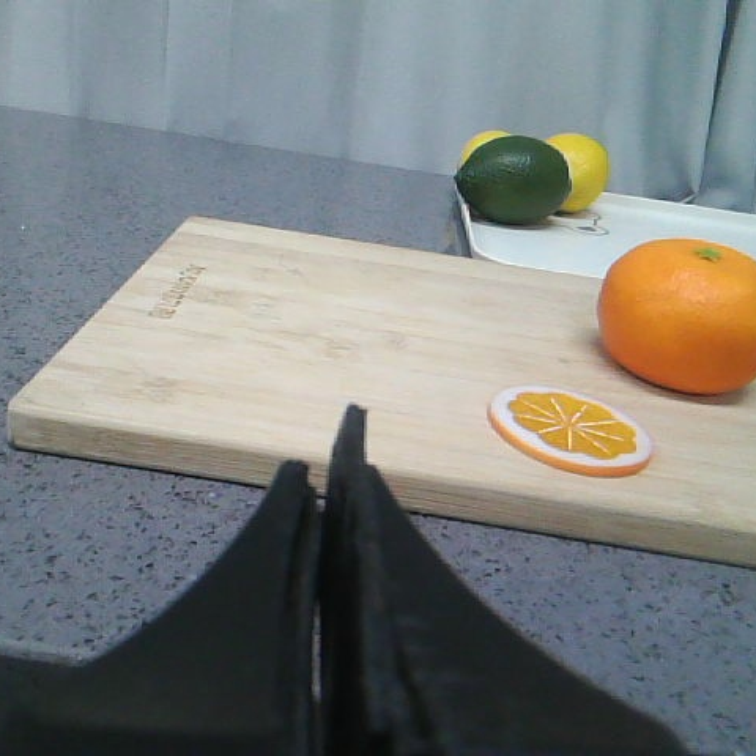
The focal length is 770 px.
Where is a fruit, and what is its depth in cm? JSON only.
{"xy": [689, 307], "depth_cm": 31.3}
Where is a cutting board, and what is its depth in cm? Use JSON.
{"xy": [224, 363], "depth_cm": 30.2}
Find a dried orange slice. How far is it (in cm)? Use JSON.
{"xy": [566, 429], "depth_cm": 28.1}
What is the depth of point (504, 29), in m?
0.71
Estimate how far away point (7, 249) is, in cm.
42.4
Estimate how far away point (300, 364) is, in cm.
30.9
